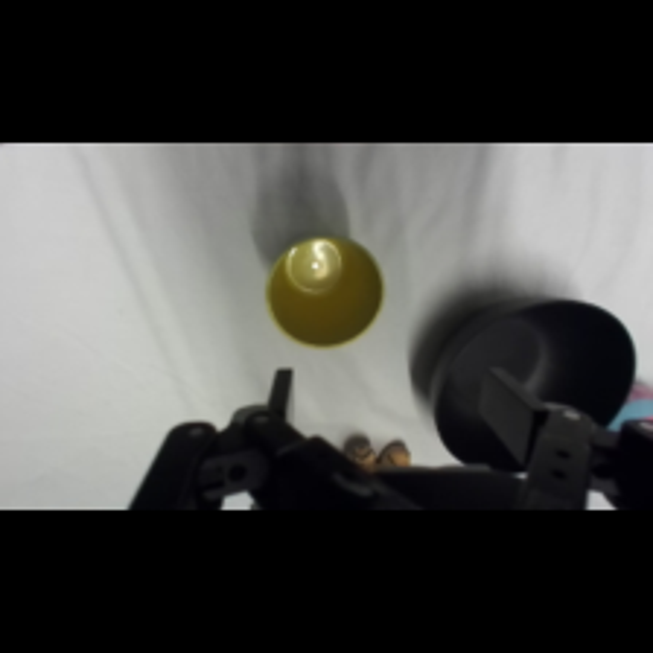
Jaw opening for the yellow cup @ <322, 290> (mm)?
89

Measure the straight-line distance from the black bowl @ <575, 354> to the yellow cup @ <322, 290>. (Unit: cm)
24.9

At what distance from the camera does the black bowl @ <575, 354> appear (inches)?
13.2

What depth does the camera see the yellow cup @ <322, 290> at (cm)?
30.9

